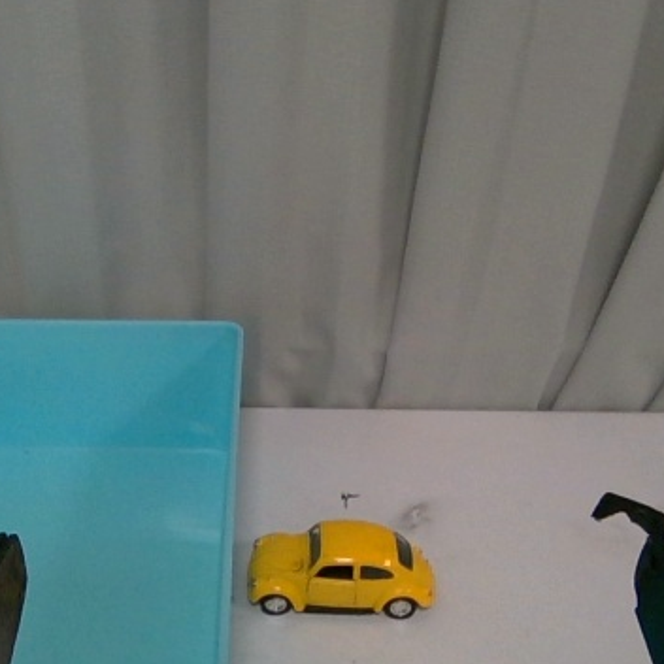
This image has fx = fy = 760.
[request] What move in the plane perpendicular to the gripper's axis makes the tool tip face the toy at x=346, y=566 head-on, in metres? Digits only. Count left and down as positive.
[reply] (-0.046, 0.225)
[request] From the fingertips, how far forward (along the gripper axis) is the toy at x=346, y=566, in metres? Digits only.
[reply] 0.229
